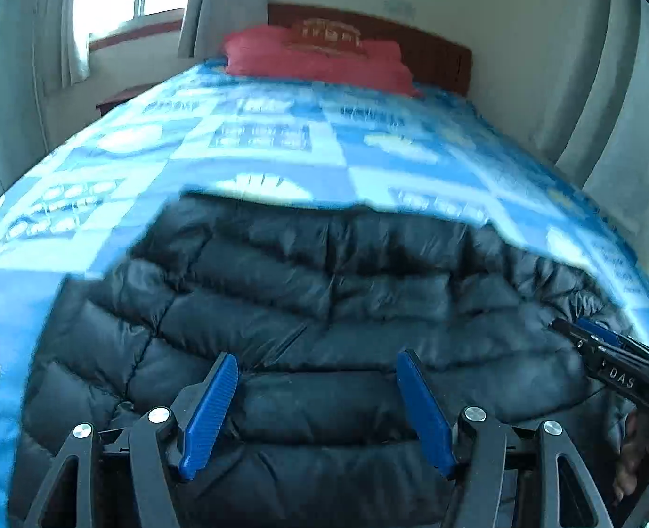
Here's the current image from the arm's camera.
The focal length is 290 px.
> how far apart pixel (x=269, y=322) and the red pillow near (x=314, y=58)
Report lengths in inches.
The red pillow near (x=314, y=58) lies at a distance from pixel (x=269, y=322) of about 45.0 inches.
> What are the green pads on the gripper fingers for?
The pads on the gripper fingers are blue, not green.
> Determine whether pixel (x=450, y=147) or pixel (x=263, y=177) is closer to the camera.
In the depth comparison of pixel (x=450, y=147) and pixel (x=263, y=177), the closer one is pixel (x=263, y=177).
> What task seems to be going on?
Grippers seem to be spreading out or folding a black quilted item on a bed.
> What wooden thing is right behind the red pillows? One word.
Headboard
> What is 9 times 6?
9 times 6 is 54.
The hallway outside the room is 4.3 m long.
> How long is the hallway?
The hallway is 4.3 m long.
